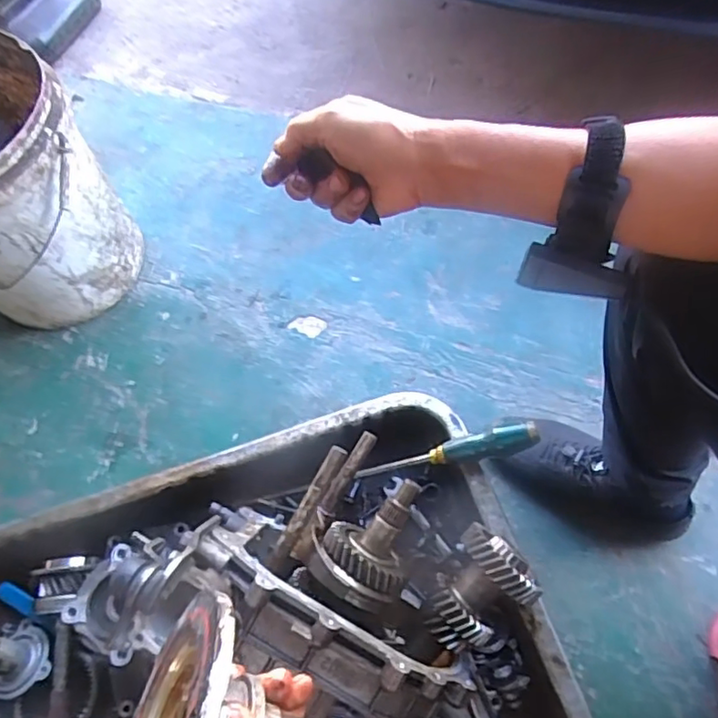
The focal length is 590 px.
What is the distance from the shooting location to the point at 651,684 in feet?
2.09

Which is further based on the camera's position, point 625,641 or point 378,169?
point 625,641

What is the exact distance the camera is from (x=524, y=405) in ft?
2.65

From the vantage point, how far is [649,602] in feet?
2.22

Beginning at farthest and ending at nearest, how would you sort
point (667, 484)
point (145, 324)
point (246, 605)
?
point (145, 324) > point (667, 484) > point (246, 605)

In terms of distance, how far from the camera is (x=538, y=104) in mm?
1473

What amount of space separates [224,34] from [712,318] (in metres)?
1.37

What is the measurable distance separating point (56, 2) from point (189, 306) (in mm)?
915

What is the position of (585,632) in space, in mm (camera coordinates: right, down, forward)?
(265, 318, 671)

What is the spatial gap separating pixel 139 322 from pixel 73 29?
0.88 meters

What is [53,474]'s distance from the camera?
0.82 m

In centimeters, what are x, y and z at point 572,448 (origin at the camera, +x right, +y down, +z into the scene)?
(26.0, 10.9, 70.0)

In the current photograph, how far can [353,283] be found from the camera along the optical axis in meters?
0.92

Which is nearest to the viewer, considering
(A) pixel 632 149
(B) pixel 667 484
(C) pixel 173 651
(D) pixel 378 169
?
(C) pixel 173 651

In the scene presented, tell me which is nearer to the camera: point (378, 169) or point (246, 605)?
point (378, 169)

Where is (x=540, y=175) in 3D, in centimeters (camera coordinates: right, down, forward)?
(11.3, -11.4, 36.0)

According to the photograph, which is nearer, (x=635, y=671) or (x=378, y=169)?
(x=378, y=169)

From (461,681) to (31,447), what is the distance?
65.6cm

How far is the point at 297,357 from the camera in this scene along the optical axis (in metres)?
0.88

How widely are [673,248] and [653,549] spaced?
1.586 feet

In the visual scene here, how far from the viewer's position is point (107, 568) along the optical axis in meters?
0.64

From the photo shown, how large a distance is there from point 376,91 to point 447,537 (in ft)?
3.41

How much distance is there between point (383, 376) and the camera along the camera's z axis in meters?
0.85
